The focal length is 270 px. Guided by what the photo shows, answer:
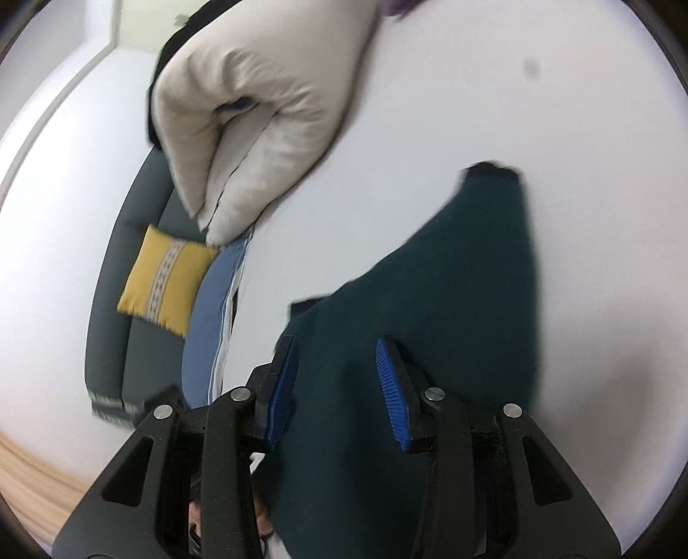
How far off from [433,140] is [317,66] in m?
0.188

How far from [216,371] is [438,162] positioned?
0.785 metres

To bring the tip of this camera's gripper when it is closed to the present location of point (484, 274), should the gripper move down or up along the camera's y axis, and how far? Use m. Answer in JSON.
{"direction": "up", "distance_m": 0.042}

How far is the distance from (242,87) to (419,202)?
249mm

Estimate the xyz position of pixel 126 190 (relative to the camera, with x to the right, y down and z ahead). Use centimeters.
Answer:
(-136.5, -60.4, 126.7)

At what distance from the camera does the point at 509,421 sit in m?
0.067

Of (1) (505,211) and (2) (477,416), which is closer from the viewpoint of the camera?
(2) (477,416)

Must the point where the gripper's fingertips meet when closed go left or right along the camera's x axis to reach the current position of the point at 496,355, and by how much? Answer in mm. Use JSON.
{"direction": "right", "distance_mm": 77}

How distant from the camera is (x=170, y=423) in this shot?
6.5cm

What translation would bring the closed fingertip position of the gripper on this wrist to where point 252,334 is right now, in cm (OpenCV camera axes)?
(-18.0, 6.8, 40.6)

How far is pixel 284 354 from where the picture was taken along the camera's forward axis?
0.382 feet

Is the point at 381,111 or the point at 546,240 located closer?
the point at 546,240

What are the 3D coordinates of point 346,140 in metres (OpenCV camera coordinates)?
(0.011, -0.211, 0.360)

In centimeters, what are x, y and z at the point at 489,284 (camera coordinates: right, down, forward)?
(8.0, 0.0, 12.9)

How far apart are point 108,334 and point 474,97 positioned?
5.997ft

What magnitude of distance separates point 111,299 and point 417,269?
1.688m

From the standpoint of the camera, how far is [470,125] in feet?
0.546

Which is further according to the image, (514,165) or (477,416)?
(514,165)

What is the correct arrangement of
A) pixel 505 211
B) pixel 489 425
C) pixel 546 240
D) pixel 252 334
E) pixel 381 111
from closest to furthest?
pixel 489 425 < pixel 546 240 < pixel 505 211 < pixel 381 111 < pixel 252 334

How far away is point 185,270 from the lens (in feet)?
3.219

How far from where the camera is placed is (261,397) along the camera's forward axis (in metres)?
0.082

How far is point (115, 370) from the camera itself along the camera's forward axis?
115.9 cm

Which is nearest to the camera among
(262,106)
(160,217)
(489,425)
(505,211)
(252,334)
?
(489,425)

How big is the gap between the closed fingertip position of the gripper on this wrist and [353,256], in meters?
0.155

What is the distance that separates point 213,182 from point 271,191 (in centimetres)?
26.1

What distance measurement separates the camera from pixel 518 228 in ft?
0.423

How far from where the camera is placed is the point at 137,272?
0.958 meters
